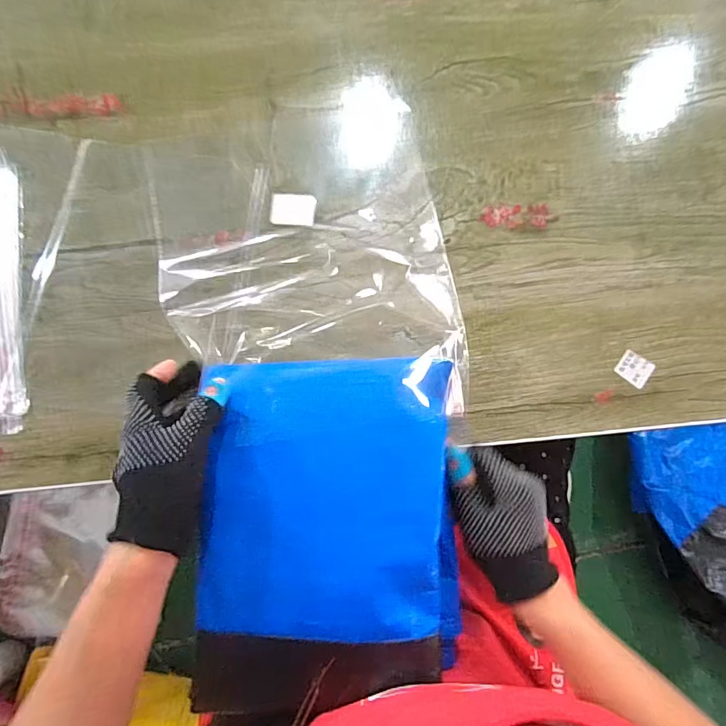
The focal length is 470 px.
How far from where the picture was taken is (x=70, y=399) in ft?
1.411

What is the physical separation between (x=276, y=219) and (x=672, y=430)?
2.471 feet

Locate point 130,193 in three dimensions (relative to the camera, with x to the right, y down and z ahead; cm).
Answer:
(-22.3, -16.2, 48.0)

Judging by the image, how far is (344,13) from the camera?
51.4cm

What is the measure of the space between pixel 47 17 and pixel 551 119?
534 millimetres

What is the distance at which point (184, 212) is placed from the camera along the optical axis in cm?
47.0

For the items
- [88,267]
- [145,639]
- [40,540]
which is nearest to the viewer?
[145,639]

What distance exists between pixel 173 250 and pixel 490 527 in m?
0.376

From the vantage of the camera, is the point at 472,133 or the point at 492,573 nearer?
the point at 492,573

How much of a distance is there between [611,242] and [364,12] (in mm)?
352

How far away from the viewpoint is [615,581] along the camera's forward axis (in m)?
0.785

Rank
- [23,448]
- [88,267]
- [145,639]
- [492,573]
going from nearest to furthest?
1. [145,639]
2. [492,573]
3. [23,448]
4. [88,267]

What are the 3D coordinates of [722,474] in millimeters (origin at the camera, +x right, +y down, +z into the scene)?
(636, 197, 779)

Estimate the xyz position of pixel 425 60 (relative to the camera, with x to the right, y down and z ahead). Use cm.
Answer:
(6.7, -31.1, 50.1)

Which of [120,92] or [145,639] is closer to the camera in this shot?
[145,639]

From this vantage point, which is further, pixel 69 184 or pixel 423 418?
pixel 69 184

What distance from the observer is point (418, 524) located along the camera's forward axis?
12.93 inches

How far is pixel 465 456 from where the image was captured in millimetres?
358

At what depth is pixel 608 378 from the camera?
1.378 ft

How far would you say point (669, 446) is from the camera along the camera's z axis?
0.784 m

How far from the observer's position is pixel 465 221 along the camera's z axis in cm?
45.9

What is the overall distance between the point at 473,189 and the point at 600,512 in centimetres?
64.7

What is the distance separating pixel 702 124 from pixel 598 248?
180 millimetres
